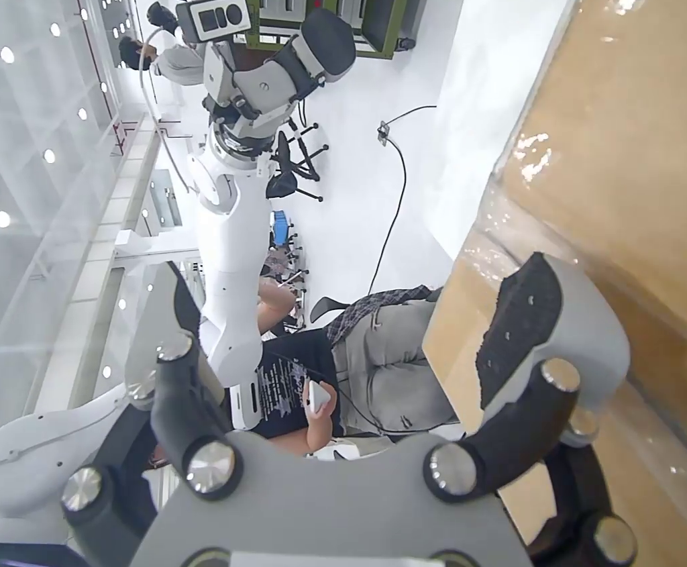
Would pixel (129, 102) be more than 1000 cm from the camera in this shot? no
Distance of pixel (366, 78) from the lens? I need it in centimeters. 194 cm
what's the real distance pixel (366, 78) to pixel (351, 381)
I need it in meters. 1.90 m
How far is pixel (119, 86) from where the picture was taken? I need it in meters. 5.33 m
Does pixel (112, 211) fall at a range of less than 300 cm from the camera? no
